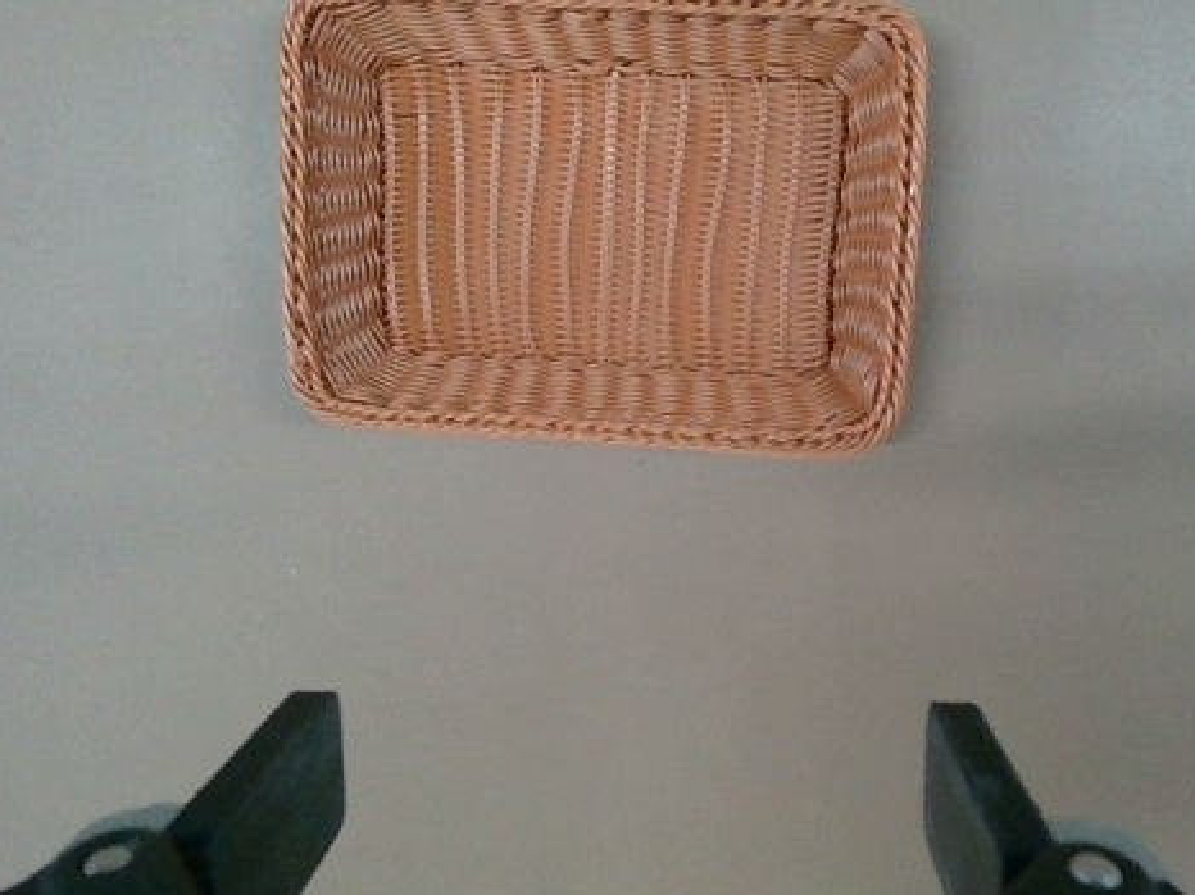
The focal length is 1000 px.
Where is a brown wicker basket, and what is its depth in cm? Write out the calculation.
Position in the image: (596, 209)
Edge pixels: (282, 197), (915, 228)
Span in pixels = sqrt((915 - 282)**2 + (228 - 197)**2) = 634 px
Real span ~ 34.7 cm
Distance from the camera = focal length * real span / span in pixels = 1000 * 34.7 / 634 = 54.7 cm
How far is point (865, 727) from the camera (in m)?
0.643
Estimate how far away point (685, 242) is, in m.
0.601
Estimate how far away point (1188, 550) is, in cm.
61.7
